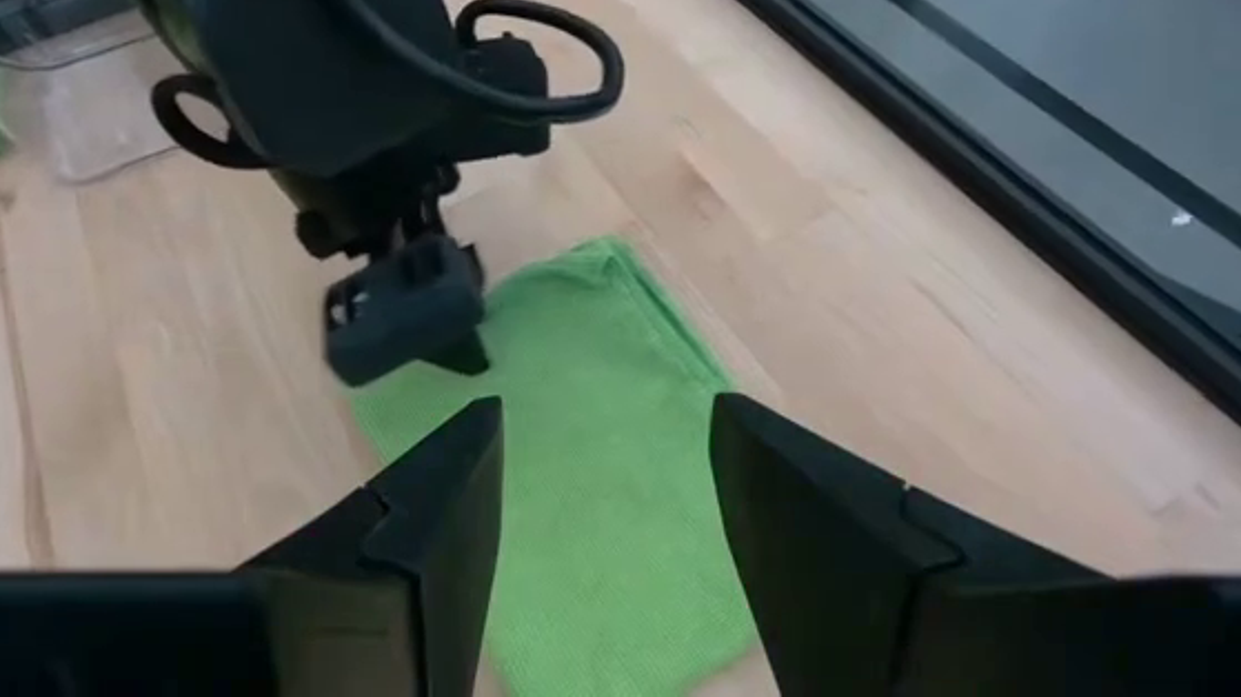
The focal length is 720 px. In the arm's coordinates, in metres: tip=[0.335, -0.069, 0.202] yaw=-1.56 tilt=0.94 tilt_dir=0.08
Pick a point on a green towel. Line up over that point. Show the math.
Green towel: at (618, 615)
Going straight down, the gripper lands at: (618, 641)
Error right in the image ≈ 0.000 m
Error up in the image ≈ 0.009 m
Image right, in the arm's axes = (cos(yaw), sin(yaw)) = (cos(-1.56), sin(-1.56)) = (0.011, -1.000)
Image up, in the arm's axes = (-sin(yaw), cos(yaw)) = (1.000, 0.011)
Move = error right × image right + error up × image up = 0.000 × (0.011, -1.000) + 0.009 × (1.000, 0.011) = (0.009, 0.000) m
Goal = tip + move = (0.335, -0.069) + (0.009, 0.000) = (0.344, -0.069) m
Length of the move = √(0.009² + 0.000²) = 0.009 m
Already lined up (within 0.02 m)? 0.009 < 0.02, so yes
